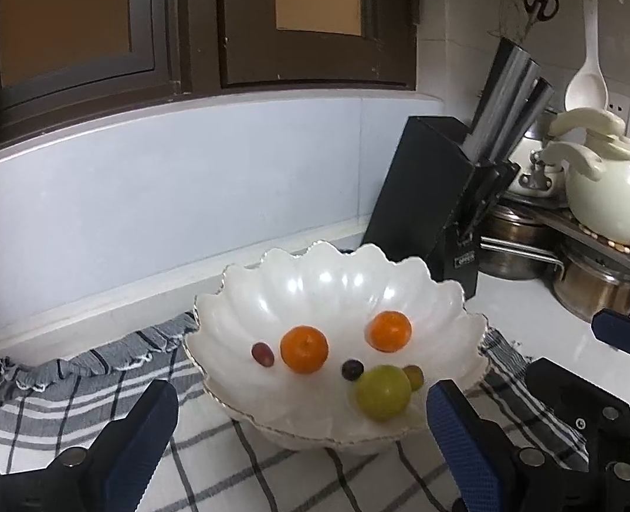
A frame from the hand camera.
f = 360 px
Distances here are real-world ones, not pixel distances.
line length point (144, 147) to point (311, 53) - 27.8 centimeters
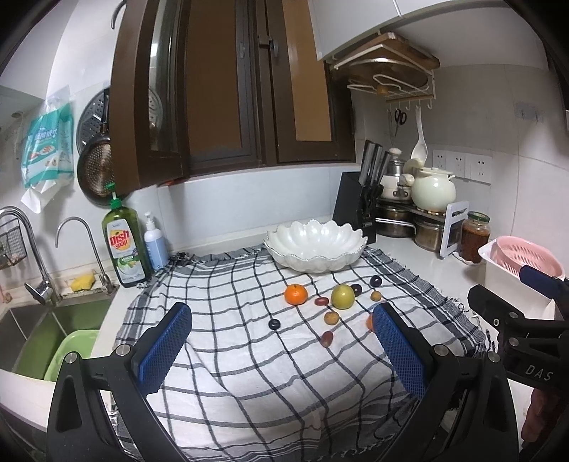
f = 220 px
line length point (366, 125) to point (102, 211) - 101.1 centimeters
